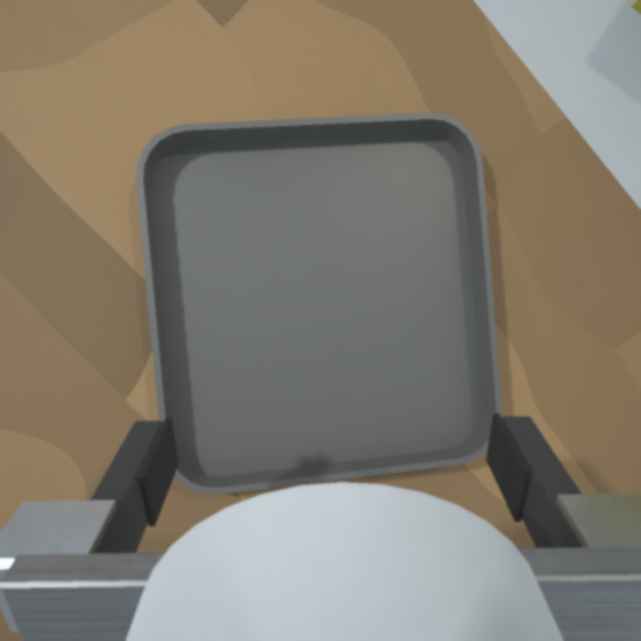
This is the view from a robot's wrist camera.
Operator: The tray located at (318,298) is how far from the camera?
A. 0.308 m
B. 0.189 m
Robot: B
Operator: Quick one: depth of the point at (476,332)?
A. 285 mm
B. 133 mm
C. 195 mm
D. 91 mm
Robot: C
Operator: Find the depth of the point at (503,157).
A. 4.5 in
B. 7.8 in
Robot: B
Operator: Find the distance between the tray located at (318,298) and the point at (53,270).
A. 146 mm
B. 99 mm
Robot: B
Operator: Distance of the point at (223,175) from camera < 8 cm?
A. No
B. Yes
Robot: A
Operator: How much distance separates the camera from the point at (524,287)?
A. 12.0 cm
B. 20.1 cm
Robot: B
